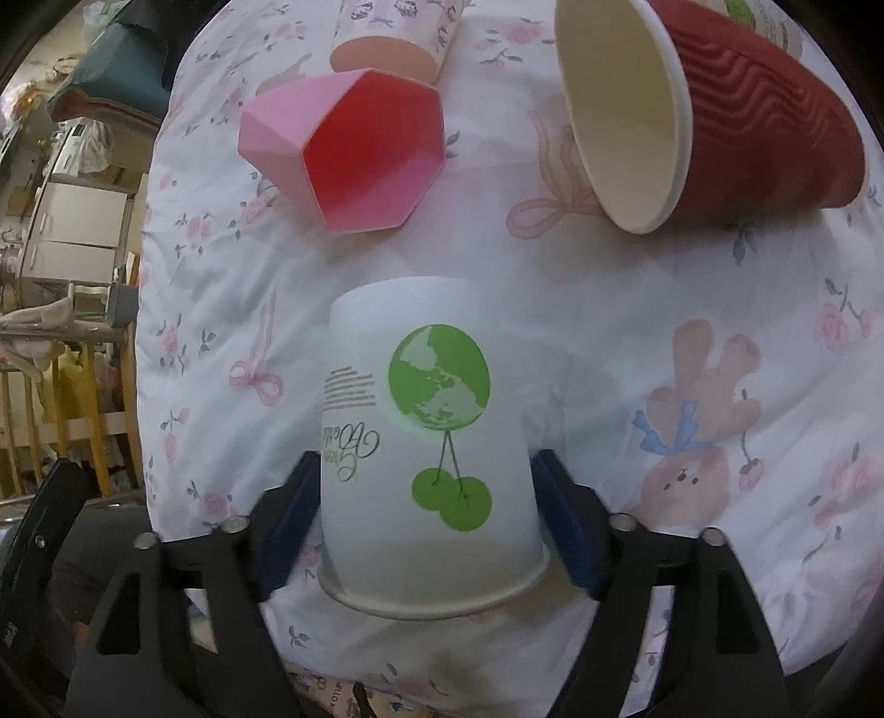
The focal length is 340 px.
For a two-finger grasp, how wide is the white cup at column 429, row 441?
57 mm
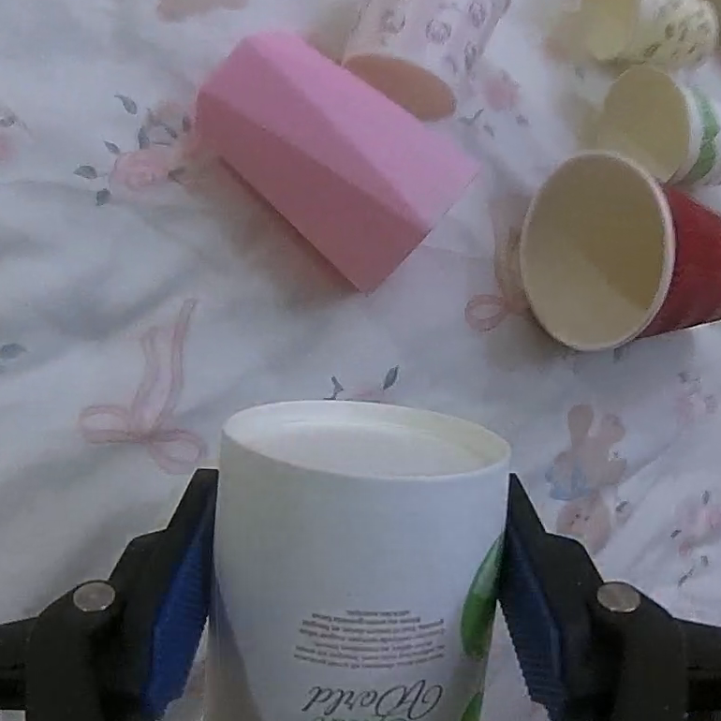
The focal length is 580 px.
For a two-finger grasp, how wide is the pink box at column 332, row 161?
57 mm
